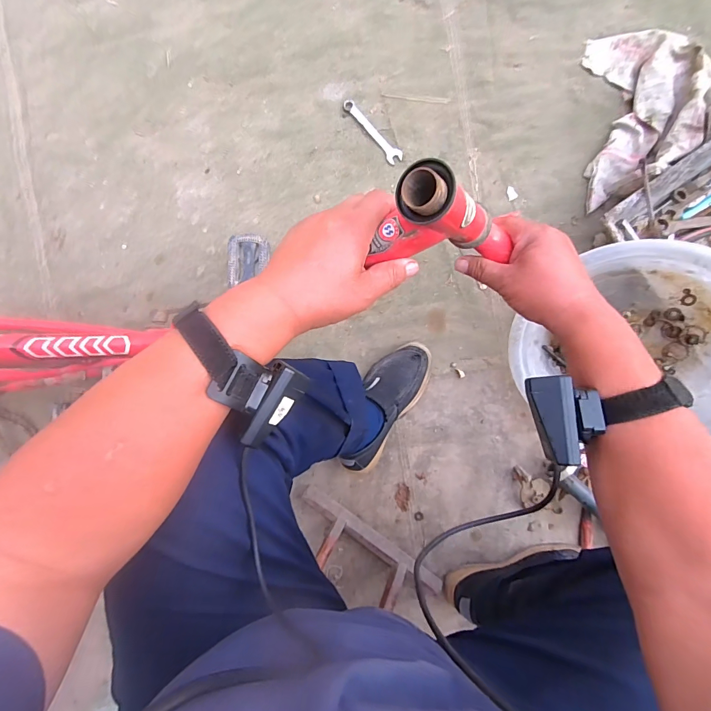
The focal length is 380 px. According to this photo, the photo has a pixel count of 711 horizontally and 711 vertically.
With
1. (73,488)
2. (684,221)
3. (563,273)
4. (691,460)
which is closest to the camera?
(73,488)

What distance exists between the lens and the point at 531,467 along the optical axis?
0.73 m

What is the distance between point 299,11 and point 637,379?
0.84m

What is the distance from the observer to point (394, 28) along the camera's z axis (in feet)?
2.28

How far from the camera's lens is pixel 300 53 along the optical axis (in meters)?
0.71

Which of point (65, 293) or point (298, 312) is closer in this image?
point (298, 312)

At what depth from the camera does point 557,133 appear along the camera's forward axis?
709 mm

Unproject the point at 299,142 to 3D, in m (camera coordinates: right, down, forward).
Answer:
(-0.107, -0.407, 0.722)

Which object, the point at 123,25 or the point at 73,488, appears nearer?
the point at 73,488

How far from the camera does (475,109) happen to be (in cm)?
71.5

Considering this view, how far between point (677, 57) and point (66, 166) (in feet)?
3.69

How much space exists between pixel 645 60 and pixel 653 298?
437 millimetres

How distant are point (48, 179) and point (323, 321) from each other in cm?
78.0

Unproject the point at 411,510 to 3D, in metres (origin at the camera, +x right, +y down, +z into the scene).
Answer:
(0.108, 0.303, 0.735)

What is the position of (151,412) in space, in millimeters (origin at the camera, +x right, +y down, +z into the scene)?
(-122, 34, 226)

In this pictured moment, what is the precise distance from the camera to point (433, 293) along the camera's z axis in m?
0.73

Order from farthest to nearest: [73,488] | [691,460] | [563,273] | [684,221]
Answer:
[684,221]
[563,273]
[691,460]
[73,488]

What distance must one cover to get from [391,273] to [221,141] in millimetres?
607

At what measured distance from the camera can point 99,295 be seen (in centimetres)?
74.4

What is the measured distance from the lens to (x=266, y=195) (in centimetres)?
73.2

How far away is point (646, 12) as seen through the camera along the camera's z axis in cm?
69.3

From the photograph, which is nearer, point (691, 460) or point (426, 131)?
point (691, 460)

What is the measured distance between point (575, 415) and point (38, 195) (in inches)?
38.05
